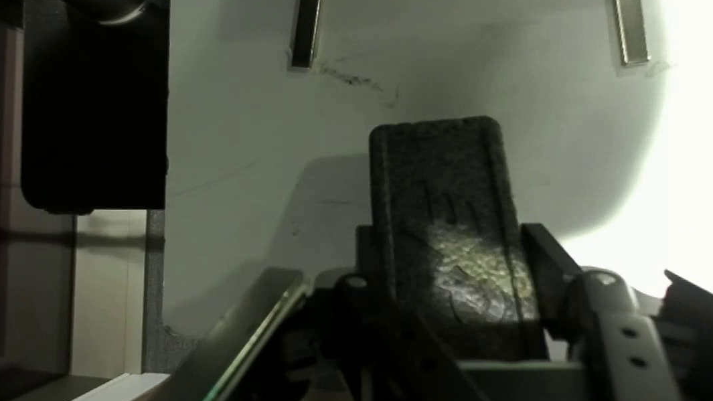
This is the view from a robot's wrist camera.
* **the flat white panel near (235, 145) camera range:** 9.5 in
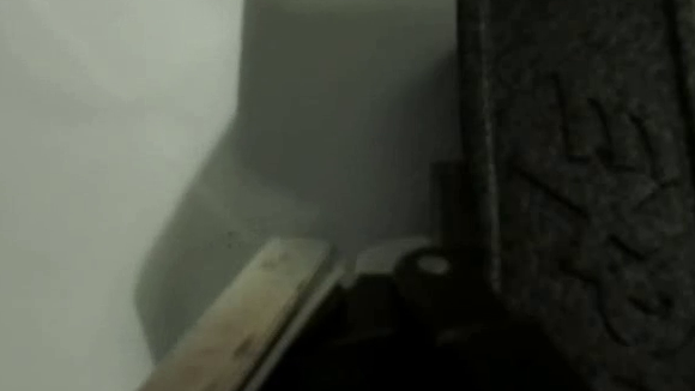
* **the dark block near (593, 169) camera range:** 6.3 in
